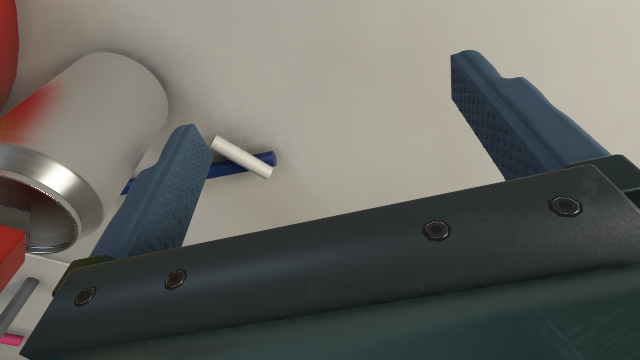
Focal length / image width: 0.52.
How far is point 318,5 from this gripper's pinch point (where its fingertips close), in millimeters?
145

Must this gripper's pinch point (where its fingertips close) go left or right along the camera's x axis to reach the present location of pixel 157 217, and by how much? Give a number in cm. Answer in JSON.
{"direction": "left", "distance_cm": 5.4}

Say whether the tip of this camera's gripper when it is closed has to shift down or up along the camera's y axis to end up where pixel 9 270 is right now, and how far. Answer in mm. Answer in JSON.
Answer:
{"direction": "down", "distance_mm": 75}

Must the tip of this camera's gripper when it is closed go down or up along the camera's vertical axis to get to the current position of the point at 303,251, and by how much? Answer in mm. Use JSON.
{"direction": "down", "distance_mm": 44}

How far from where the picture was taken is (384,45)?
0.904 feet

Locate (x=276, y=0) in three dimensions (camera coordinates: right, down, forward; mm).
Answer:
(-32, -133, 252)

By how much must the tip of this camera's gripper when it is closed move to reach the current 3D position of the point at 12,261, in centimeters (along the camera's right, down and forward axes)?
(-14.9, 7.0, 1.6)

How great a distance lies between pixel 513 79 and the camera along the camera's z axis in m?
0.11

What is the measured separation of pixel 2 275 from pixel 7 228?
0.072ft

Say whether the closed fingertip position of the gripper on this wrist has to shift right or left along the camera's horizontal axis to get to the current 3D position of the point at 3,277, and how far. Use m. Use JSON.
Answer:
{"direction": "left", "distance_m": 0.151}

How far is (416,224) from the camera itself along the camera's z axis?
6.1cm

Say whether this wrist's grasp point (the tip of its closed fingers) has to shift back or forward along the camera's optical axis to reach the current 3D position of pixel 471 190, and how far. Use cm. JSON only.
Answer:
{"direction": "back", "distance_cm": 8.6}

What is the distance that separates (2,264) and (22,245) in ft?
0.05

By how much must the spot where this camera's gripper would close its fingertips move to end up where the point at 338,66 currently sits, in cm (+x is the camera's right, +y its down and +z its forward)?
(1.5, -6.5, 13.6)

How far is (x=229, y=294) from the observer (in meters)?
0.06

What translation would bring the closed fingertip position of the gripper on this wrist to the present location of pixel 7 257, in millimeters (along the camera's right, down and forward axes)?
(-145, 66, 9)

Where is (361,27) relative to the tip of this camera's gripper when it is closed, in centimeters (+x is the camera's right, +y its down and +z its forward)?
(3.2, -8.8, 11.6)

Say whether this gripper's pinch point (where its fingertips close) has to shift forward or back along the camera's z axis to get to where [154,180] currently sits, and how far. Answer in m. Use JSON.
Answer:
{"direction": "back", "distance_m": 0.028}

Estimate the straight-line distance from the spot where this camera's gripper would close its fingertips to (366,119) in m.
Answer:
0.18

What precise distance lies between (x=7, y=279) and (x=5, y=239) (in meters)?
0.02
